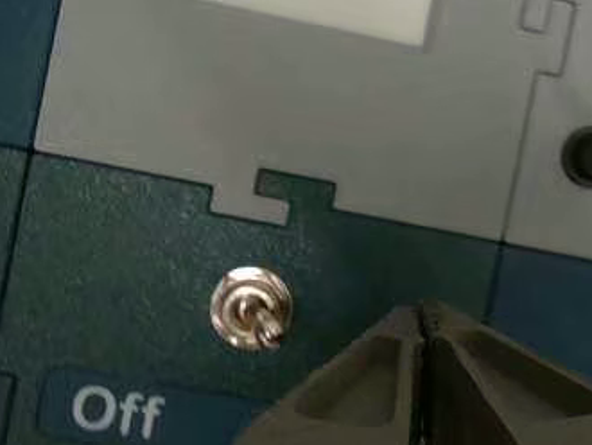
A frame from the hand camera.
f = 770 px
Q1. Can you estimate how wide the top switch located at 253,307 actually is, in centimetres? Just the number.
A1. 1.7

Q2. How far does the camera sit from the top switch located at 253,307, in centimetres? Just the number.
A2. 16.0

